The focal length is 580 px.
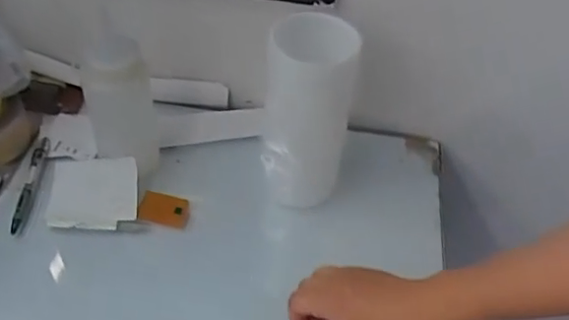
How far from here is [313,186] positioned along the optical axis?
68.5 cm

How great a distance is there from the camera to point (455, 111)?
2.456ft

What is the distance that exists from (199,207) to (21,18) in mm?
344

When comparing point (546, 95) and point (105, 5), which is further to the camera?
point (105, 5)

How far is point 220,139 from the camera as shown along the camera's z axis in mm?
745

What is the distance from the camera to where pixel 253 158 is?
2.338 ft

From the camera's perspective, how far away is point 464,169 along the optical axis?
79.6 cm

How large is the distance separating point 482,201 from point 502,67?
291 millimetres

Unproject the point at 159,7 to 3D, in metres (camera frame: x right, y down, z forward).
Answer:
(-0.149, -0.183, 0.693)

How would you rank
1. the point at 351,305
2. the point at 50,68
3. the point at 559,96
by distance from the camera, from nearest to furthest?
the point at 351,305 → the point at 559,96 → the point at 50,68

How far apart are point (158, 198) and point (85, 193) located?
80 millimetres

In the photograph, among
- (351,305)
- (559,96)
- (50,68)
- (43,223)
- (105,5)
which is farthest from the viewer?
(50,68)

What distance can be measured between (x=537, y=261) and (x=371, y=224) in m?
0.273

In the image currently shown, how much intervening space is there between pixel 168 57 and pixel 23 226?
0.273 m

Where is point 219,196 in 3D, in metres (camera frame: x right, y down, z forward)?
(-0.075, 0.042, 0.668)

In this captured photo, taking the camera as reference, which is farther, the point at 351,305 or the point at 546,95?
the point at 546,95

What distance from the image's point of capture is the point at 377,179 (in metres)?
0.716

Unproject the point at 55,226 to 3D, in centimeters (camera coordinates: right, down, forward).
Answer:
(-25.0, 7.3, 63.3)

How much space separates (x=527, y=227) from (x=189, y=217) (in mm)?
426

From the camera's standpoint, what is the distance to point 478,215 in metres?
0.811

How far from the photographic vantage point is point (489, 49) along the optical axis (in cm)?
56.1

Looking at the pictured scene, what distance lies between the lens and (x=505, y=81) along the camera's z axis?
0.578m

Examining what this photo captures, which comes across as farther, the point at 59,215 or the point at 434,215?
the point at 434,215
